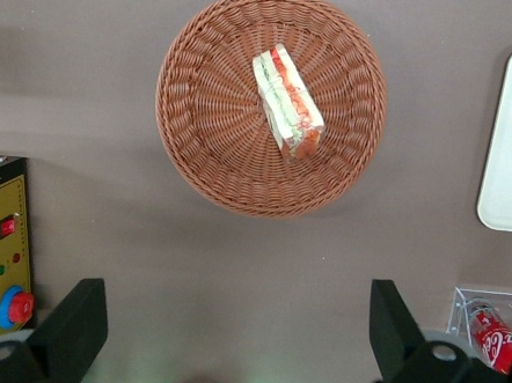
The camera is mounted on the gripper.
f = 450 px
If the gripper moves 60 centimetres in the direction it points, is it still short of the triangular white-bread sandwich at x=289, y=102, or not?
No
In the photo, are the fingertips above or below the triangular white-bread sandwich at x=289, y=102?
Below
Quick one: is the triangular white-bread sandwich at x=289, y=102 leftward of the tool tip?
No
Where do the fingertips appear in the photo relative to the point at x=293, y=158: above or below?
Below
